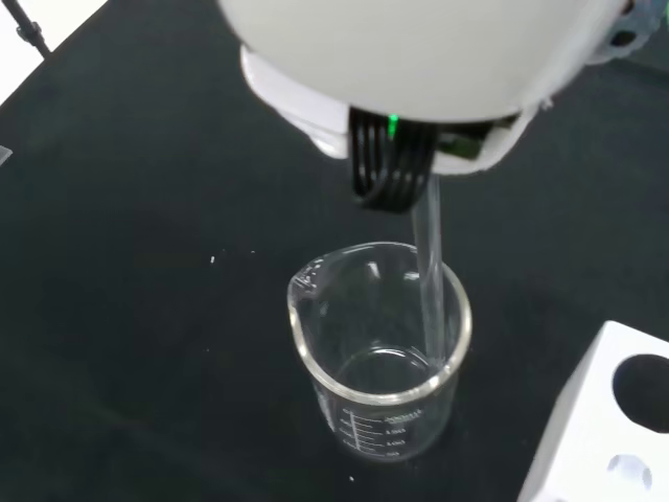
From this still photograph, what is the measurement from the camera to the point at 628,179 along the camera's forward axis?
0.382 metres

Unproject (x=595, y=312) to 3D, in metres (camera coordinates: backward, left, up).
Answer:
(-0.339, -0.136, -0.032)

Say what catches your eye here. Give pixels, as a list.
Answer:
- beaker [379, 350]

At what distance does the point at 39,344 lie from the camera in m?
0.360

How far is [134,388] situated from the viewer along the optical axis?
1.118 ft

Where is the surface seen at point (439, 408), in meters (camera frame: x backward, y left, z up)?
(-0.264, -0.042, -0.065)

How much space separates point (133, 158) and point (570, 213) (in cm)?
28.0

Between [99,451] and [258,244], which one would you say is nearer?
[99,451]

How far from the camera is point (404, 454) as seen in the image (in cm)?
29.6

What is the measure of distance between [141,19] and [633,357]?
436 mm

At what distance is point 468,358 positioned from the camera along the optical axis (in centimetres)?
33.2

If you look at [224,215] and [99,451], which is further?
[224,215]

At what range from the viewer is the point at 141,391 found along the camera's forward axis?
1.114ft

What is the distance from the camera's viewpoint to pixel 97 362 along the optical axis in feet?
1.151

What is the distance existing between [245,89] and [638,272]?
0.282 m

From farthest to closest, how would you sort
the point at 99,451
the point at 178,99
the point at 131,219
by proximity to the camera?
1. the point at 178,99
2. the point at 131,219
3. the point at 99,451

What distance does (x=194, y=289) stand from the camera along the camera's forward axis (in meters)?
0.370

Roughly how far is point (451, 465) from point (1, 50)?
42.72 inches
